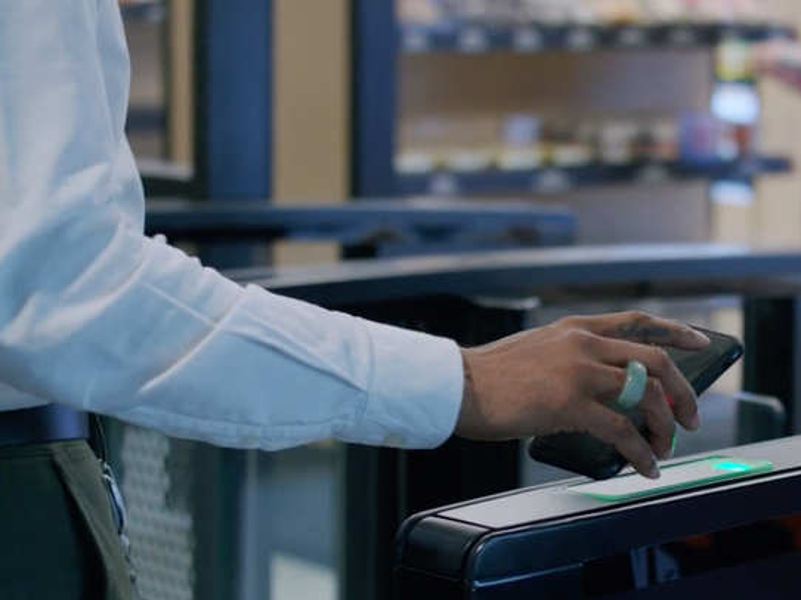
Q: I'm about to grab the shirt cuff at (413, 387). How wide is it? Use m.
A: about 0.07 meters
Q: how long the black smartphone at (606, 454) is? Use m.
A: about 0.17 meters
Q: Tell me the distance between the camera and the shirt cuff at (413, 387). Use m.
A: about 1.95 meters
